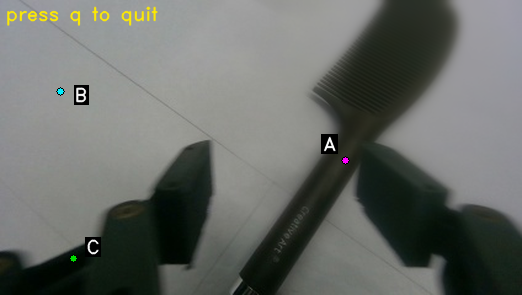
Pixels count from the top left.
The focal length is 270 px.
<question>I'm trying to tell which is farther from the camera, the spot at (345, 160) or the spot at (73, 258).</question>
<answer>the spot at (345, 160)</answer>
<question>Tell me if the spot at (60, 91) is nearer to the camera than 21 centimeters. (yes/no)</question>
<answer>yes</answer>
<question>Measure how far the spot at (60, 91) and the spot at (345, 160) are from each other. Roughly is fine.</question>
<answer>around 18 centimeters</answer>
